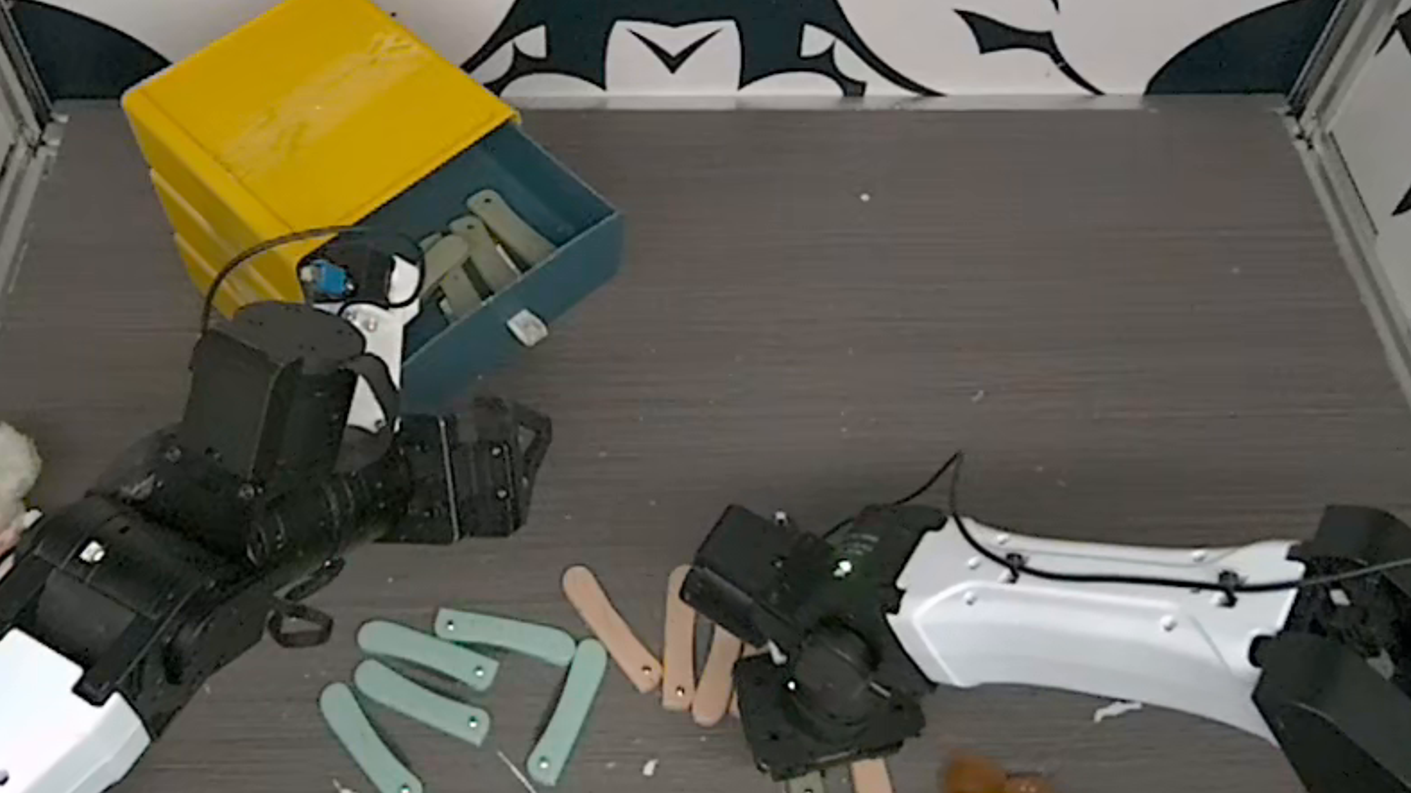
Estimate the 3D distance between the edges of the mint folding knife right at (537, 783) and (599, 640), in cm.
9.7
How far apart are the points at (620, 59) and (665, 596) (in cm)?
50.4
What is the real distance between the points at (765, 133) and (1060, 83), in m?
0.282
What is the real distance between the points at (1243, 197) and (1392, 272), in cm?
14.4
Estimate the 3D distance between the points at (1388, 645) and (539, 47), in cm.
84.9
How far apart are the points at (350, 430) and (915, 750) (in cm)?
48.7
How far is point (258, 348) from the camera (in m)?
0.538
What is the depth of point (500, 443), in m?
0.656
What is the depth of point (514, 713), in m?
0.883
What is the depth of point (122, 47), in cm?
121.0
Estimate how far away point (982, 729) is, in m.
0.878
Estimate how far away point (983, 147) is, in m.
1.224
